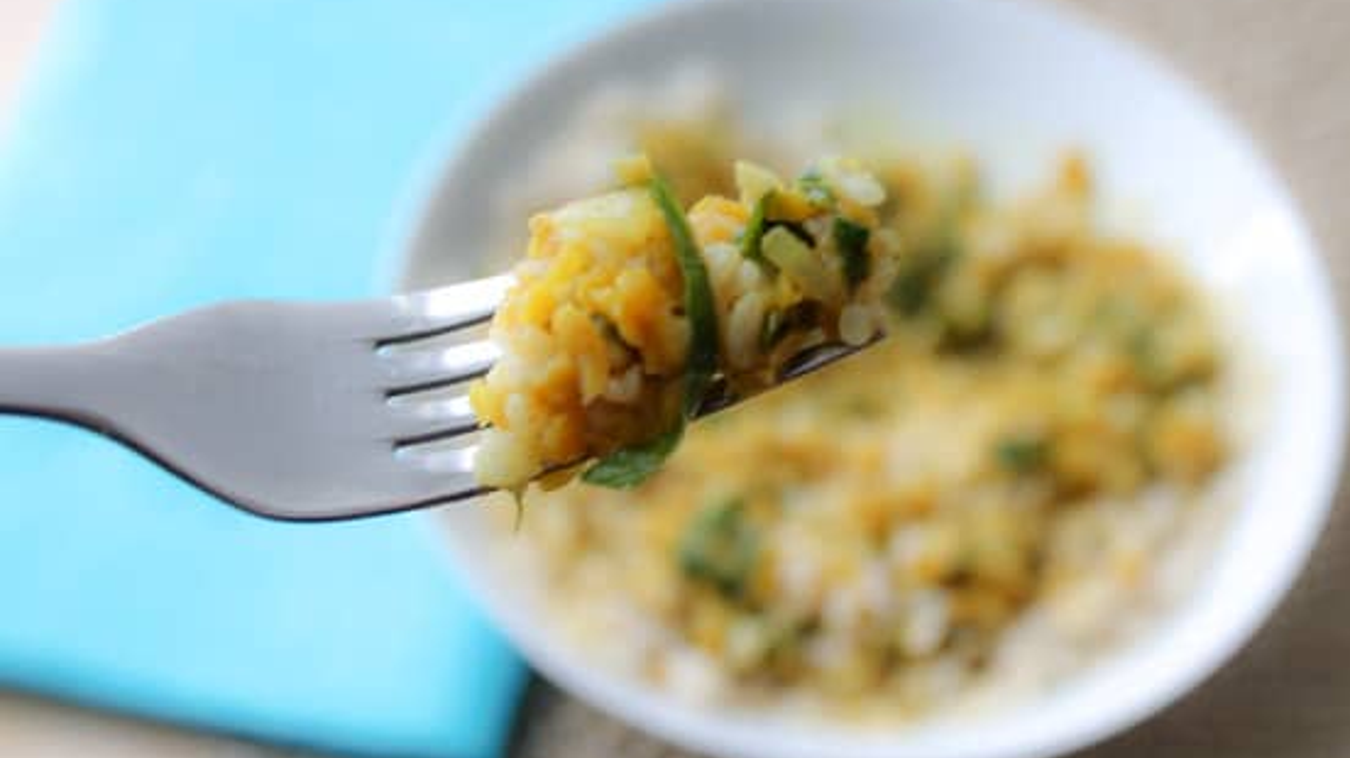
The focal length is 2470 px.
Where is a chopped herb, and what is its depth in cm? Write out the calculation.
Position in the image: (695, 360)
Endpoints: (637, 485), (666, 182)
Size in pixels = √((666 − 637)² + (485 − 182)²) = 304 px
Physical size ≈ 3.0 cm
Depth = focal length × physical size ÷ size in pixels = 2470 × 3.0 ÷ 304 = 24.4 cm
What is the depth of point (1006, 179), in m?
0.353
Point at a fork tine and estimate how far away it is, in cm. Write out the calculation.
Position in the image: (436, 309)
Endpoints: (372, 326), (514, 279)
Size in pixels = √((514 − 372)² + (326 − 279)²) = 150 px
Physical size ≈ 1.5 cm
Depth = focal length × physical size ÷ size in pixels = 2470 × 1.5 ÷ 150 = 24.7 cm
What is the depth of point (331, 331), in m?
0.246
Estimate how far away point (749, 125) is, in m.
0.357
